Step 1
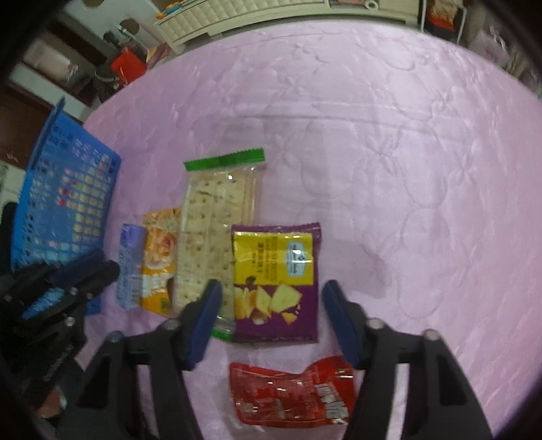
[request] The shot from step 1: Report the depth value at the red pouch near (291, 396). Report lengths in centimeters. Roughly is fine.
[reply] Roughly 11 centimeters.
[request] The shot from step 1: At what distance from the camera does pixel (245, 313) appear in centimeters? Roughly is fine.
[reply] Roughly 12 centimeters.
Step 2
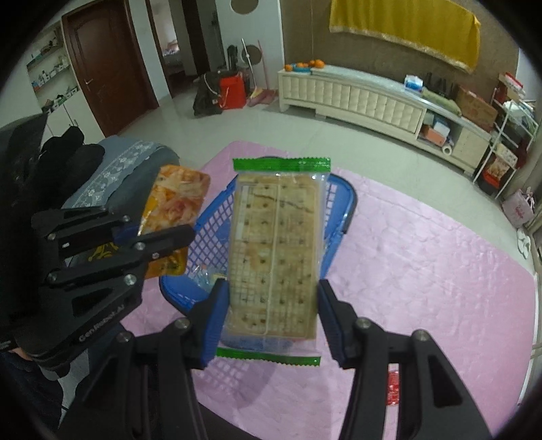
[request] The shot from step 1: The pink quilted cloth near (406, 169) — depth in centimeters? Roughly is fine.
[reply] Roughly 12 centimeters.
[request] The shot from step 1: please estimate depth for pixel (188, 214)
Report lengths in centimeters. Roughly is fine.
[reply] Roughly 15 centimeters.
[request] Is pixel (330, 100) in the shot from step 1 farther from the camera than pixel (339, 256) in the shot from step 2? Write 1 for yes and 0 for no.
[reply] 0
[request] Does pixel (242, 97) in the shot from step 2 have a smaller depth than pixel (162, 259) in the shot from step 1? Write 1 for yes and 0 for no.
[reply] 0
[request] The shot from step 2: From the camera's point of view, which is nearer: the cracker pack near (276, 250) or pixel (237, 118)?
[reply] The cracker pack near (276, 250).
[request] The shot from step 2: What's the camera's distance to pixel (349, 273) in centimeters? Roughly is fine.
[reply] Roughly 34 centimeters.
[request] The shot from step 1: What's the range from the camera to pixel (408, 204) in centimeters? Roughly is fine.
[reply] Roughly 12 centimeters.
